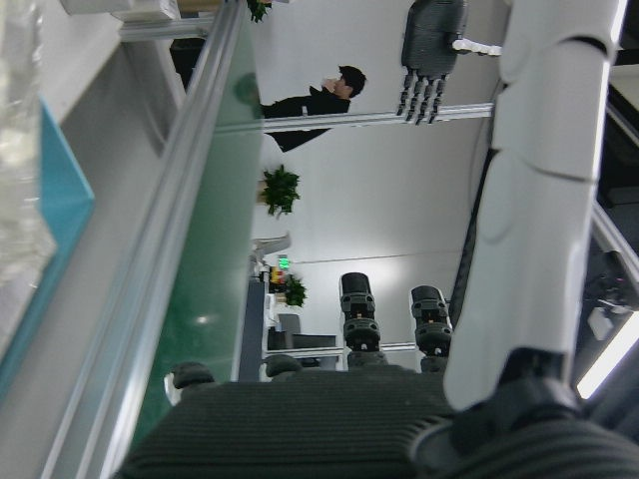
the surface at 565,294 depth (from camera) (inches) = 4.1
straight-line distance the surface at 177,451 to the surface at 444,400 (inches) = 2.3
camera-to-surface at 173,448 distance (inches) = 3.7
